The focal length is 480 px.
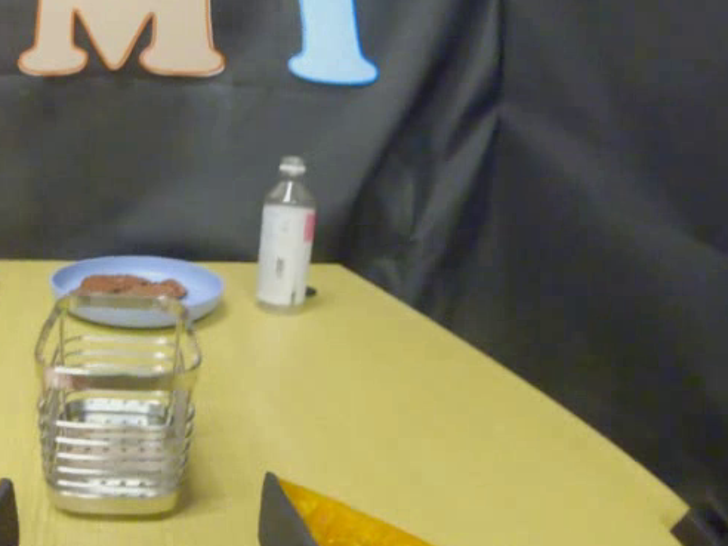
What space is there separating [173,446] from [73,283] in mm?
396

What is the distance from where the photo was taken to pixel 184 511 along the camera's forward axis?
0.689 feet

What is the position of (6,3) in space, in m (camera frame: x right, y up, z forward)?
(-0.533, 0.572, 0.549)

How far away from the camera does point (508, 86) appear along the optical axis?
96.4 cm

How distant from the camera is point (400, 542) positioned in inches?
4.27

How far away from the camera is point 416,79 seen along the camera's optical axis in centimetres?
87.1

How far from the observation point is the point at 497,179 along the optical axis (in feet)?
3.282

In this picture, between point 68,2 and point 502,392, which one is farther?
point 68,2

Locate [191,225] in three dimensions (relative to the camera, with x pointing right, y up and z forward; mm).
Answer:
(-287, 95, 780)

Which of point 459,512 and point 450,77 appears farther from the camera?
point 450,77

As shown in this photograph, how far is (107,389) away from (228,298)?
39.9 cm

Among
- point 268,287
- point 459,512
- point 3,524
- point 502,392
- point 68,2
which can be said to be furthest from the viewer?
point 68,2

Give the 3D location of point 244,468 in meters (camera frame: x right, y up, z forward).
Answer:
(-0.062, -0.132, 0.260)

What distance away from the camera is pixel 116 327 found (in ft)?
1.345

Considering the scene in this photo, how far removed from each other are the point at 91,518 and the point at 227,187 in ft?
2.269

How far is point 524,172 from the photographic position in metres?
0.956

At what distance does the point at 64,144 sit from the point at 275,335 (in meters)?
0.543

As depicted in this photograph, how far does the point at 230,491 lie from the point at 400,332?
0.340 metres

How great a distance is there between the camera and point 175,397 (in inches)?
7.38

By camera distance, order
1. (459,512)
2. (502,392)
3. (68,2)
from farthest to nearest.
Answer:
(68,2) → (502,392) → (459,512)

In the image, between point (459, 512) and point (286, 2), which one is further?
point (286, 2)

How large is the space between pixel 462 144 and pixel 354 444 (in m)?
0.805

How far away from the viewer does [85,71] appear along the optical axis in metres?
0.651
